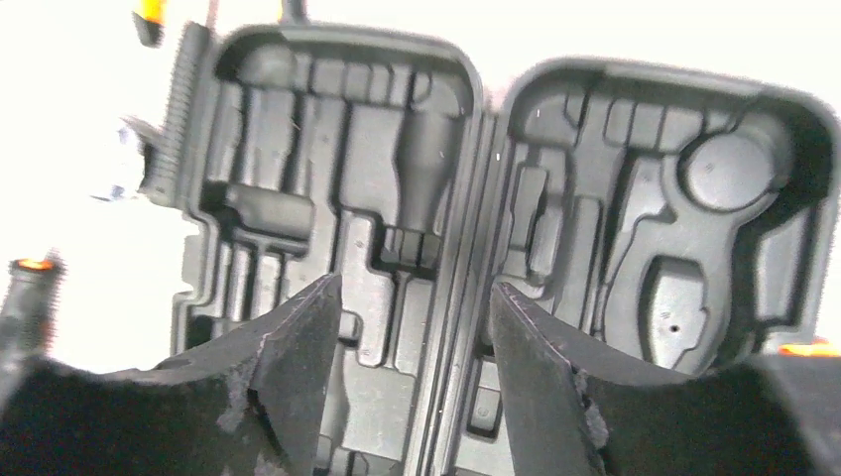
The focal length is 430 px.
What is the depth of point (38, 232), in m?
0.28
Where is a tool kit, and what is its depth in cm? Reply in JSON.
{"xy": [629, 195], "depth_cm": 20.0}
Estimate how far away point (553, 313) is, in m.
0.22
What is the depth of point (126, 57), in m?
0.26
